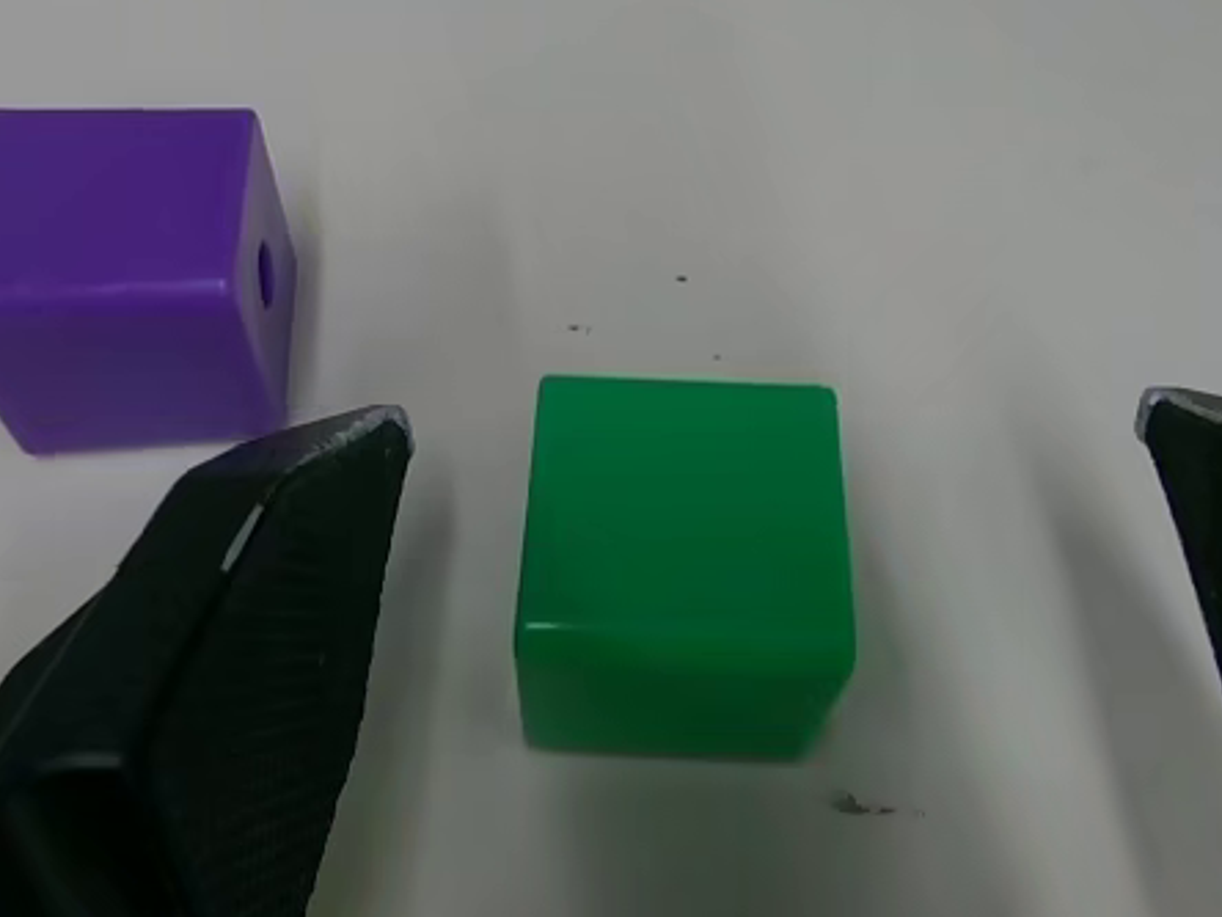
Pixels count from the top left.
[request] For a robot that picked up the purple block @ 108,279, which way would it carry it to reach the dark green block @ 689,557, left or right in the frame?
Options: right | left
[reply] right
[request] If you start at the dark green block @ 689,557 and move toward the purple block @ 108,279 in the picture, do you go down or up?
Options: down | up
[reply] up
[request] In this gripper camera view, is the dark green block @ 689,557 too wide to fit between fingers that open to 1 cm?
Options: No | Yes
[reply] Yes
